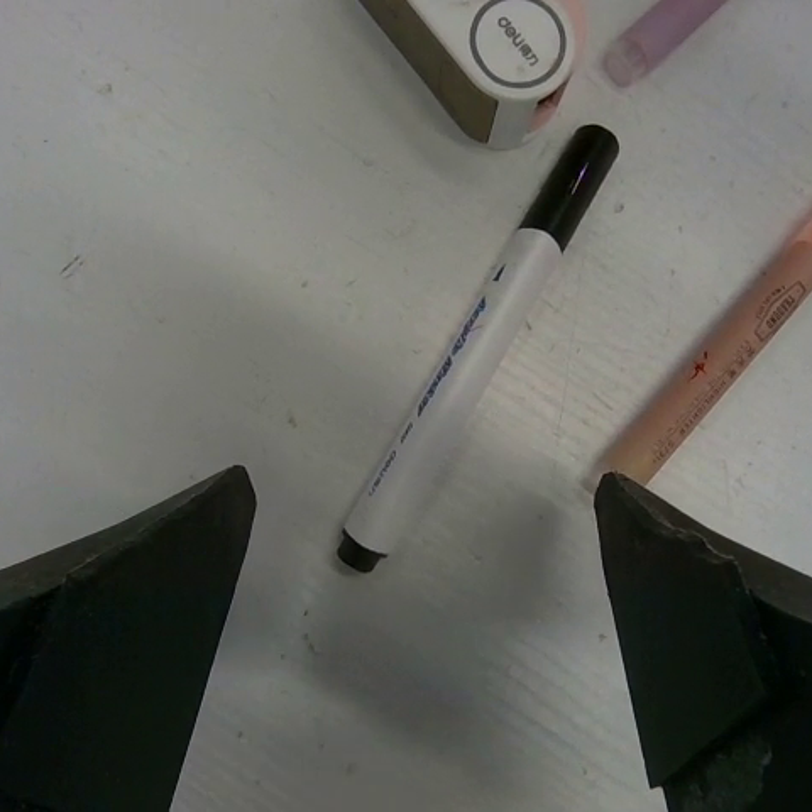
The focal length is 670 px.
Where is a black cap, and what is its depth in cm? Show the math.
Position in the image: (564, 198)
Endpoints: (545, 231), (603, 129)
Size in the image = √((603 − 545)² + (231 − 129)²) = 117 px
Real size ≈ 2.9 cm
Distance = focal length × real size / size in the image = 670 × 2.9 / 117 = 16.6 cm
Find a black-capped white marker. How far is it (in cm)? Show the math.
Position in the image: (395, 494)
Endpoints: (352, 568), (607, 131)
Size in the image = √((607 − 352)² + (568 − 131)²) = 506 px
Real size ≈ 12.4 cm
Distance = focal length × real size / size in the image = 670 × 12.4 / 506 = 16.4 cm
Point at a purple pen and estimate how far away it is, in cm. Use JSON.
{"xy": [662, 29], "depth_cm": 16.3}
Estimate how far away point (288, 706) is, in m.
0.167
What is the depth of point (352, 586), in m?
0.168
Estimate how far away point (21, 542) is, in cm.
16.4
